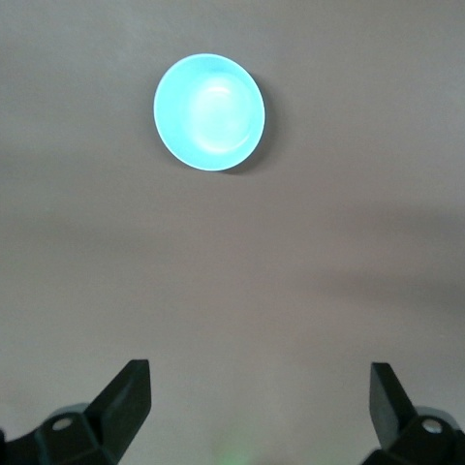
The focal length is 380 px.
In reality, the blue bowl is 0.119 metres wide.
